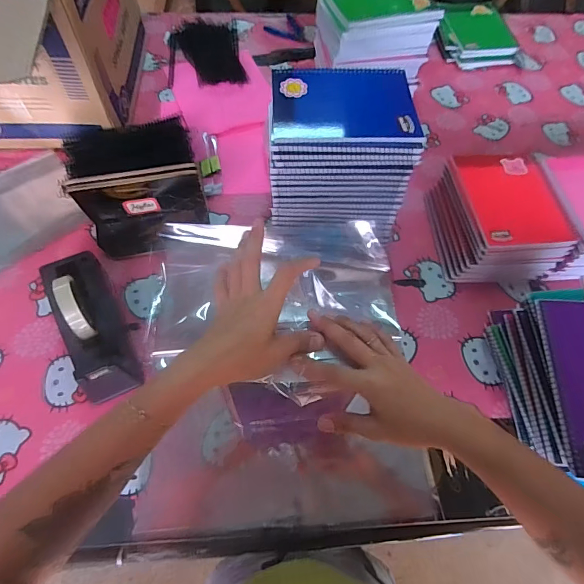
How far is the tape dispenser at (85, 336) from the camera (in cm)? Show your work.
Edges: (69, 256), (118, 396)
Physical size ≈ 21.5 cm
Size in the image = sqrt((118 - 69)^2 + (396 - 256)^2) = 148 px
Focal length ≈ 400 px
Depth = focal length * physical size / size in the image = 400 * 21.5 / 148 = 58.1 cm
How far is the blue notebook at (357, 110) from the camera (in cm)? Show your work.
Edges: (271, 107), (414, 107)
Physical size ≈ 20.0 cm
Size in the image = 414 - 271 = 143 px
Depth = focal length * physical size / size in the image = 400 * 20.0 / 143 = 55.9 cm
